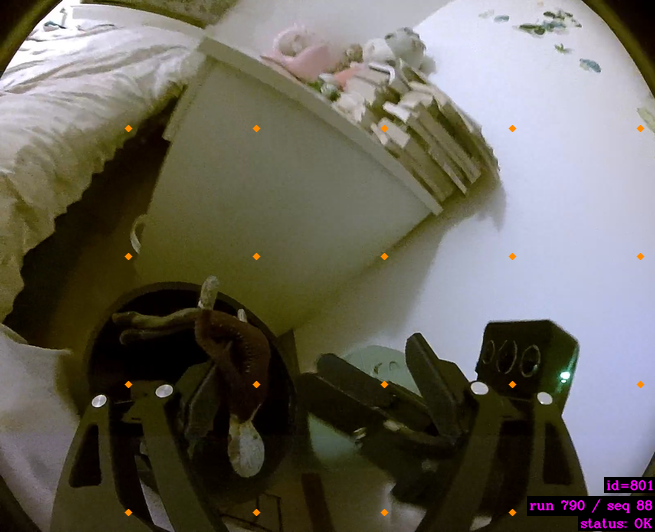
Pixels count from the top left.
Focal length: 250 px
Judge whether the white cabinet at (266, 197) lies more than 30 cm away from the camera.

yes

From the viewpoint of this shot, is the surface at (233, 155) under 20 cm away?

no

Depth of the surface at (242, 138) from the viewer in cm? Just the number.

34.8

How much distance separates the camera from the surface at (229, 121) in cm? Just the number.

31.9

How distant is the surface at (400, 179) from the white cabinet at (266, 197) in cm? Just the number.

26.5

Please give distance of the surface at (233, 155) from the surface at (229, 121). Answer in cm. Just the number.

6.2

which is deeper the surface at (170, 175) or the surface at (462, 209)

surface at (462, 209)

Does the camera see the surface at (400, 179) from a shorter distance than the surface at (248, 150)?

no

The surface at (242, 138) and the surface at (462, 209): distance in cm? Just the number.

51.3

